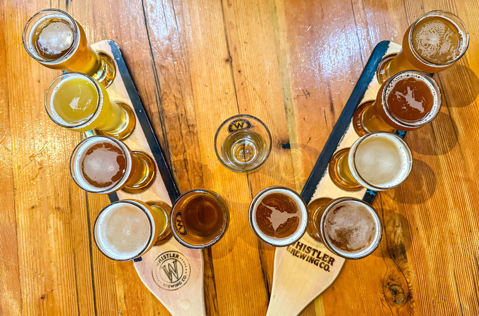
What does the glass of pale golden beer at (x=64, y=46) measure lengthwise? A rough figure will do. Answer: 4 inches.
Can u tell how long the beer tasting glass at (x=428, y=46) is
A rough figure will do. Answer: 4 inches.
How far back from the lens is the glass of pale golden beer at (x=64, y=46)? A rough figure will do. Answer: 14 inches.
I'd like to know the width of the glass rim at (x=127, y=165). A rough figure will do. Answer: 2 inches.
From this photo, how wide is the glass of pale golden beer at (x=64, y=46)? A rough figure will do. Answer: 2 inches.
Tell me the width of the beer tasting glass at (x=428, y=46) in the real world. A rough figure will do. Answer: 2 inches.
